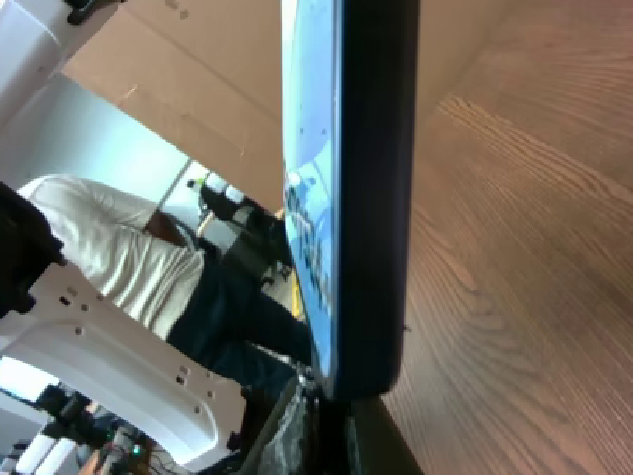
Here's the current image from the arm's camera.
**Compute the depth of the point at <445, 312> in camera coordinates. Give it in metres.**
Maybe 0.546 metres.

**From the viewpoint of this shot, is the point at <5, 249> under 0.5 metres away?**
Yes.

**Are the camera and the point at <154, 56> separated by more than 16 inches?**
Yes.

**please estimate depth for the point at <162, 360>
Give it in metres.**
Maybe 0.469 metres.

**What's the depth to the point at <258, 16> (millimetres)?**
Approximately 839 millimetres.

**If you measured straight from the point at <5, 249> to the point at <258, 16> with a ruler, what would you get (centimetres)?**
approx 58.8 centimetres

